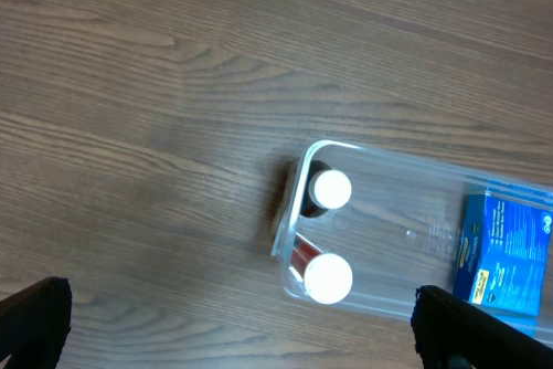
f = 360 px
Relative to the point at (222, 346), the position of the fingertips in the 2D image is higher.
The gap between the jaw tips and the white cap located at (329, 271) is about 166mm.
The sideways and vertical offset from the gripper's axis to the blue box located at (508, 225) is 277mm right and 140mm down.
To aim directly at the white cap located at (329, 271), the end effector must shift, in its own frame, down.
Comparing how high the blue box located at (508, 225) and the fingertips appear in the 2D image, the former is higher.
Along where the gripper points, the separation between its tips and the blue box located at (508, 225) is 235mm.
